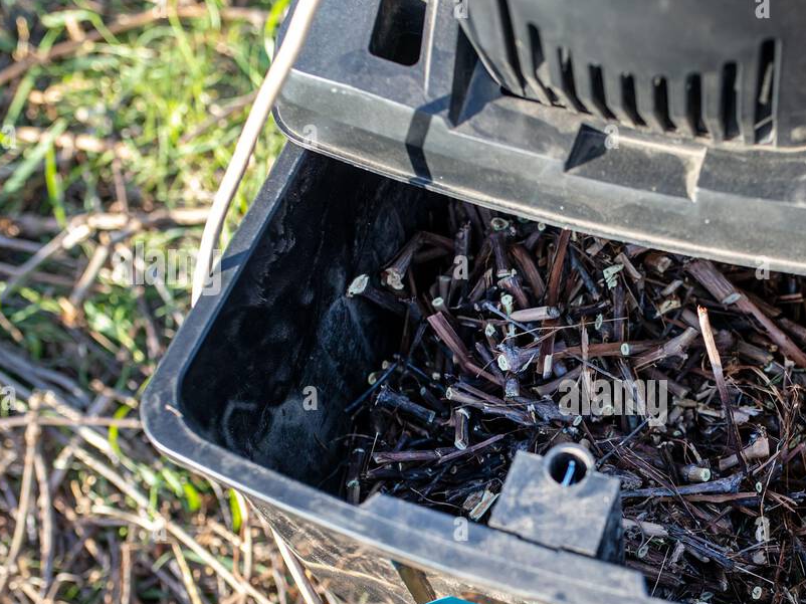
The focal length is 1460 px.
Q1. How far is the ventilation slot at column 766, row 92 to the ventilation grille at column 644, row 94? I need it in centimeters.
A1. Approx. 5.7 centimeters

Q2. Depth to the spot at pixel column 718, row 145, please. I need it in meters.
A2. Approx. 0.717 meters

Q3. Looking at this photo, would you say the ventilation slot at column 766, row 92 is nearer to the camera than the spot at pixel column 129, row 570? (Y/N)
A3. Y

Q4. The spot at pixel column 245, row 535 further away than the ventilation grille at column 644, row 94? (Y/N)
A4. Y

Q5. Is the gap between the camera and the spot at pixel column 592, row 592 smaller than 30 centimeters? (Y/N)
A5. N

